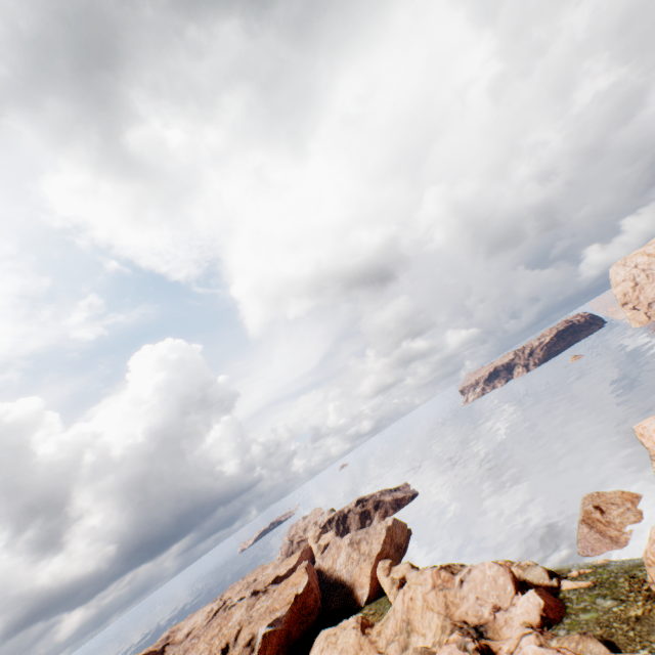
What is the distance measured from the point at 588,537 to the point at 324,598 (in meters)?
56.7

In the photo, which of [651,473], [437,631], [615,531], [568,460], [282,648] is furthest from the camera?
[568,460]

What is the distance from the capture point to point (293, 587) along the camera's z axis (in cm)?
6938

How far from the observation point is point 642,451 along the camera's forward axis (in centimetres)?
6028

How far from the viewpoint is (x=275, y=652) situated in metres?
54.8

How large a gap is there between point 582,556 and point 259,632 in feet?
175

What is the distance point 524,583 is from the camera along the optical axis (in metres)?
42.2

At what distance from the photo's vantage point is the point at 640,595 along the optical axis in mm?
32812

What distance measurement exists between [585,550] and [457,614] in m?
22.1

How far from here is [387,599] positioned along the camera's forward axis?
63.7 m

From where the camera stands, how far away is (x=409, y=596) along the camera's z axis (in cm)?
4547

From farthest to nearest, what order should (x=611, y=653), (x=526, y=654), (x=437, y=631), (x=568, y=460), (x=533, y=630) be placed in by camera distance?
(x=568, y=460) > (x=437, y=631) > (x=533, y=630) > (x=611, y=653) > (x=526, y=654)

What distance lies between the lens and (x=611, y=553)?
43.9m

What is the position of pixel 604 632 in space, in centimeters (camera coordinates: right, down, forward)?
(2519, 2779, 2980)

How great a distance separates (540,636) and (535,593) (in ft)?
21.3

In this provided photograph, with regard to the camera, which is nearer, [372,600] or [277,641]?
[277,641]

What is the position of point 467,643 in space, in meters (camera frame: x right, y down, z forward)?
(14.12, 31.90, 33.09)

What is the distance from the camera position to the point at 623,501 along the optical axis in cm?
5016

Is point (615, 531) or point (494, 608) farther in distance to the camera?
point (615, 531)

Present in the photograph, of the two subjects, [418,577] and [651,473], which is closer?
[418,577]

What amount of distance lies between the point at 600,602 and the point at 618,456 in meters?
40.2

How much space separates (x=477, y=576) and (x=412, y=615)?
32.6ft

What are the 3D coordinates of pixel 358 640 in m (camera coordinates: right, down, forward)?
(4.34, 43.47, 45.53)
